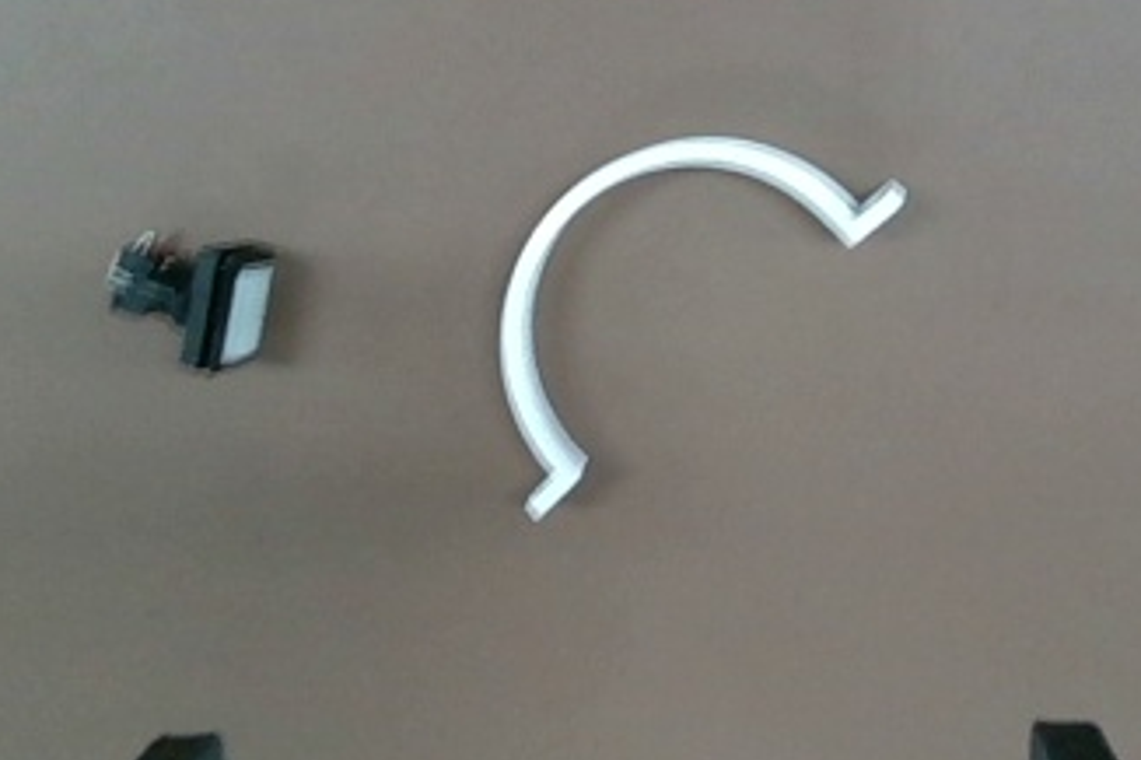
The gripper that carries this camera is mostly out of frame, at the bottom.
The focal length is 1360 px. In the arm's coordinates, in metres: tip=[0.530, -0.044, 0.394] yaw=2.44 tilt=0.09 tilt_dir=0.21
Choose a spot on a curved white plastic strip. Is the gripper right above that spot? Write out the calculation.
Curved white plastic strip: at (561, 232)
Where the gripper would land: (750, 239)
Offset right in the picture ≈ -0.078 m
Offset up in the picture ≈ 0.004 m
Picture right, in the arm's axes = (cos(yaw), sin(yaw)) = (cos(2.44), sin(2.44)) = (-0.764, 0.645)
Picture up, in the arm's axes = (-sin(yaw), cos(yaw)) = (-0.645, -0.764)
Move = offset right · picture right + offset up · picture up = -0.078 · (-0.764, 0.645) + 0.004 · (-0.645, -0.764) = (0.057, -0.053) m
Goal = tip + move = (0.530, -0.044) + (0.057, -0.053) = (0.587, -0.097) m
Length of the move = √(0.057² + (-0.053)²) = 0.078 m
Lined up (within 0.02 m)? 0.078 ≥ 0.02, so no
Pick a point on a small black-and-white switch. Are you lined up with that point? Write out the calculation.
Small black-and-white switch: at (211, 299)
Where the gripper would land: (750, 239)
Offset right in the picture ≈ -0.214 m
Offset up in the picture ≈ -0.017 m
Picture right, in the arm's axes = (cos(yaw), sin(yaw)) = (cos(2.44), sin(2.44)) = (-0.764, 0.645)
Picture up, in the arm's axes = (-sin(yaw), cos(yaw)) = (-0.645, -0.764)
Move = offset right · picture right + offset up · picture up = -0.214 · (-0.764, 0.645) + (-0.017) · (-0.645, -0.764) = (0.174, -0.125) m
Goal = tip + move = (0.530, -0.044) + (0.174, -0.125) = (0.704, -0.169) m
Length of the move = √(0.174² + (-0.125)²) = 0.214 m
Lined up (within 0.02 m)? 0.214 ≥ 0.02, so no
